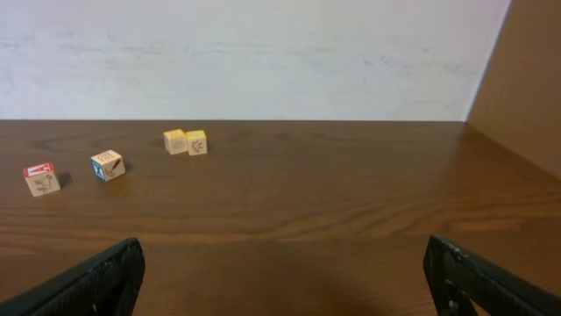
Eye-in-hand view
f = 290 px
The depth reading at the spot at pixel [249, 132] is five hundred fifty-six millimetres.
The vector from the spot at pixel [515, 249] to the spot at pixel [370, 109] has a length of three hundred seventy-four millimetres.
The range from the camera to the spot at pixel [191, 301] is two hundred fifty-seven millimetres.
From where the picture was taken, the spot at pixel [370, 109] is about six hundred twenty-eight millimetres away.
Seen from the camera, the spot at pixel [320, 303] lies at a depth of two hundred sixty-one millimetres.
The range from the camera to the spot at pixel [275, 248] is three hundred fourteen millimetres.
